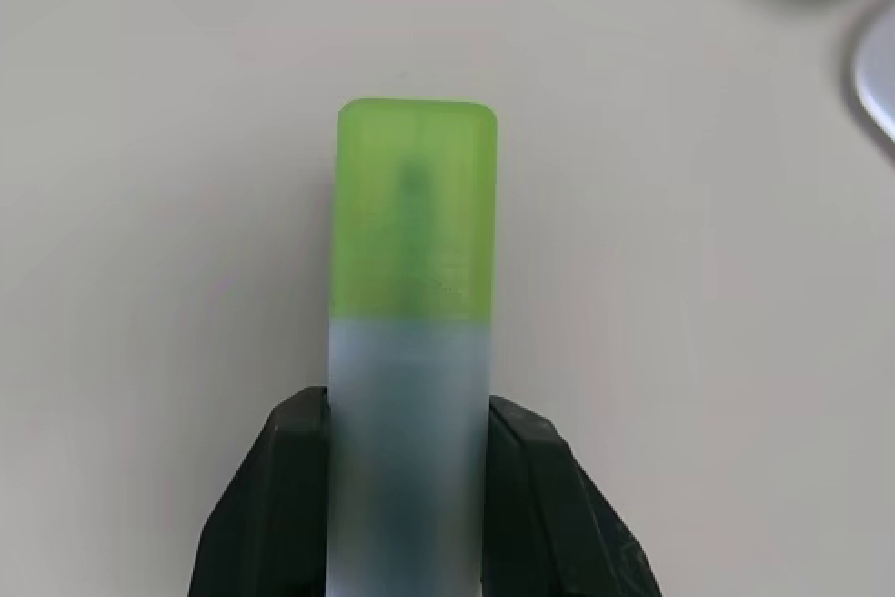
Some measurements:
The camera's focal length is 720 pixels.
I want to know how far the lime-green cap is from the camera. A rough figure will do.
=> ~11 centimetres
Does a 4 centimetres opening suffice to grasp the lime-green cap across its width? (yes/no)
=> yes
